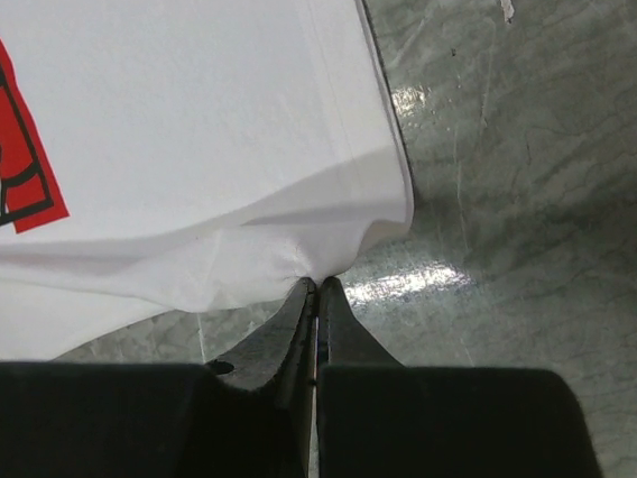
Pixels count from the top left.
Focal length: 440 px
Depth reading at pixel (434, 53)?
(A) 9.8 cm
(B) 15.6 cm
B
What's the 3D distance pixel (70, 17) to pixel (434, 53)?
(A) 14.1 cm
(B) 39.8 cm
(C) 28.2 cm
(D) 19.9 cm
D
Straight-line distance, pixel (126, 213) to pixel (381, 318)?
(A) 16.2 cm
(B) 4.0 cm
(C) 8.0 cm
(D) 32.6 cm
A
